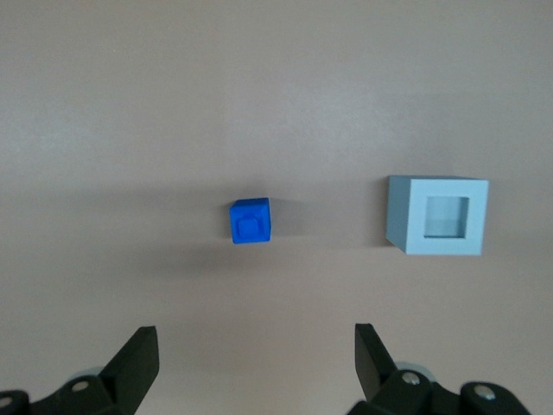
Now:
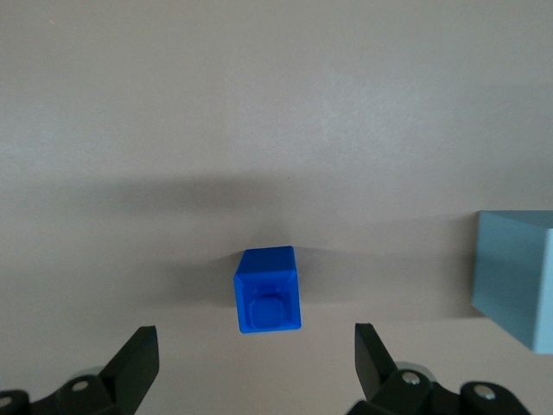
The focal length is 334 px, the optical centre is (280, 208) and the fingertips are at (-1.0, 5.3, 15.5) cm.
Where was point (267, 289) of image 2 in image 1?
[249, 215]
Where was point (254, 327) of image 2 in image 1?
[242, 238]
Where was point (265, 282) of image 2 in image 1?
[248, 212]
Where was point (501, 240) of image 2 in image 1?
[395, 191]
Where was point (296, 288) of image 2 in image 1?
[268, 216]
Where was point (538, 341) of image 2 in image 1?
[407, 246]
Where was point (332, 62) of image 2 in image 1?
[293, 77]
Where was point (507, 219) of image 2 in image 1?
[399, 177]
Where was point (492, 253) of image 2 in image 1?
[394, 202]
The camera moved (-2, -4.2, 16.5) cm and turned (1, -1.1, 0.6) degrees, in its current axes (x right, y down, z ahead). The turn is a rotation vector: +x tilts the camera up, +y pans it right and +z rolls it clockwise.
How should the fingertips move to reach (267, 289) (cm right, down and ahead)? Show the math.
In image 1: (249, 215)
Lens distortion: small
With the camera's turn undone = (249, 215) rotated by (-1, 1.1, -0.6) degrees = (256, 221)
Shift in y = 221 - 289 = -68 px
Pixels from centre = 221 - 208 = 13 px
Depth = (focal length * move down - pixels from centre * move ahead) / shift = (334 * (-4.2) - 13 * 16.5) / (-68) = (-1402.8 - 214.5) / (-68) = -1617.3 / (-68) = 23.8 cm
Right of the camera = (x - centre x) * depth / focal length = (267 - 280) * 23.8 / 334 = -0.9 cm
Down from the camera = (y - centre y) * depth / focal length = (289 - 208) * 23.8 / 334 = 5.8 cm
Offset = (right, down, depth) - fingertips = (-0.9, 5.8, 23.8) - (-1.0, 5.3, 15.5) = (0.1, 0.5, 8.3) cm
If I closed now, would that point be between the fingertips? no
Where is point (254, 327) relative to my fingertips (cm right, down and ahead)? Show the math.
In image 1: (242, 238)
Lens distortion: small
With the camera's turn undone = (242, 238) rotated by (-1, 1.1, -0.6) degrees = (249, 244)
Shift in y = 244 - 327 = -83 px
Pixels from centre = 244 - 208 = 36 px
Depth = (focal length * move down - pixels from centre * move ahead) / shift = (334 * (-4.2) - 36 * 16.5) / (-83) = (-1402.8 - 594) / (-83) = -1996.8 / (-83) = 24.1 cm
Right of the camera = (x - centre x) * depth / focal length = (254 - 280) * 24.1 / 334 = -1.9 cm
Down from the camera = (y - centre y) * depth / focal length = (327 - 208) * 24.1 / 334 = 8.6 cm
Offset = (right, down, depth) - fingertips = (-1.9, 8.6, 24.1) - (-1.0, 5.3, 15.5) = (-0.9, 3.3, 8.6) cm
If I closed now, would that point be between the fingertips? no
